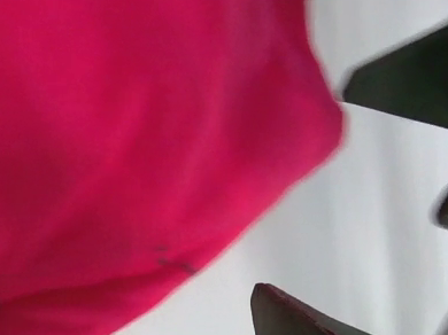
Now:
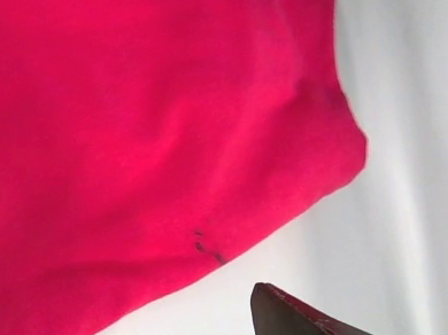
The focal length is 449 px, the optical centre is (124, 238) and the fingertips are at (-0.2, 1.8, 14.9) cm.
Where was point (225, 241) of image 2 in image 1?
[194, 249]
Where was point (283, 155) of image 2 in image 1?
[256, 144]
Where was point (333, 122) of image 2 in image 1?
[309, 99]
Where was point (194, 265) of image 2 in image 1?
[162, 280]
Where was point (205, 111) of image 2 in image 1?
[172, 106]
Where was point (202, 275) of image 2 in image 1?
[171, 290]
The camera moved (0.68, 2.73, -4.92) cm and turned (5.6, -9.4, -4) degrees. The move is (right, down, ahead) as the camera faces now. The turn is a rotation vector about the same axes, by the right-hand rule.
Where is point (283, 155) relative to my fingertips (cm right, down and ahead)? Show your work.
Match in image 1: (256, 144)
Lens distortion: small
Without the rotation = (256, 144) rotated by (-5.6, 9.4, 4) degrees = (343, 197)
Parallax in x = 343 - 283 = 60 px
Pixels from centre = 343 - 124 = 219 px
Depth = (focal length * move right - pixels from centre * move ahead) / parallax = (449 * 0.68 - 219 * (-4.92)) / 60 = (305.32 - (-1077.48)) / 60 = 1382.8 / 60 = 23.0 cm
Right of the camera = (x - centre x) * depth / focal length = (283 - 124) * 23.0 / 449 = 8.1 cm
Down from the camera = (y - centre y) * depth / focal length = (155 - 238) * 23.0 / 449 = -4.3 cm
From the fingertips = (right, down, depth) - fingertips = (8.1, -4.3, 23.0) - (-0.2, 1.8, 14.9) = (8.3, -6.1, 8.1) cm
If I closed now, would that point be between the fingertips? no
